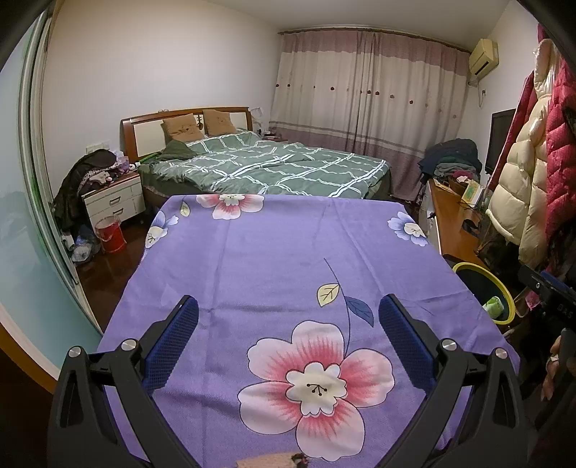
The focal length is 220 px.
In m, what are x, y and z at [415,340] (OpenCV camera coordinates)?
(0.051, 0.041, 0.070)

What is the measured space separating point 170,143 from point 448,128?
11.166ft

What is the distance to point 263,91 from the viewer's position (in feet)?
9.794

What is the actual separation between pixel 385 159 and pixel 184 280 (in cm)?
309.0

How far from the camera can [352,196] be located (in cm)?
110.6

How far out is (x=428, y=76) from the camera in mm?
1891

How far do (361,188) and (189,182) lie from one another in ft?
3.516

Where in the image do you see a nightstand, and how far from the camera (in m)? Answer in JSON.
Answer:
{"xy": [112, 202], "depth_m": 1.424}

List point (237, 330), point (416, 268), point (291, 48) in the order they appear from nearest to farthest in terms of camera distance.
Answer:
1. point (237, 330)
2. point (416, 268)
3. point (291, 48)

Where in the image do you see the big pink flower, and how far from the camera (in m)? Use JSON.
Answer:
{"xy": [317, 385], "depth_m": 0.190}

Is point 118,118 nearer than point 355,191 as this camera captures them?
No

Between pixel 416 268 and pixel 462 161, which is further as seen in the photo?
pixel 462 161

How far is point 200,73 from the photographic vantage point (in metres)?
1.995

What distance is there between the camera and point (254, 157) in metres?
1.741

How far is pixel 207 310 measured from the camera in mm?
265

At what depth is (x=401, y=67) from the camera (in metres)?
2.036

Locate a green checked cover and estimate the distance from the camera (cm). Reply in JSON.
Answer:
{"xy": [274, 169], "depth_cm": 143.7}

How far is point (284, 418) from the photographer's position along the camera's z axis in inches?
6.15

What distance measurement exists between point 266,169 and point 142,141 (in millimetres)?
1463

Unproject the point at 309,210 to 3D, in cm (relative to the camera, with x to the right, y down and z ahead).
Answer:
(5.6, -6.4, 52.3)
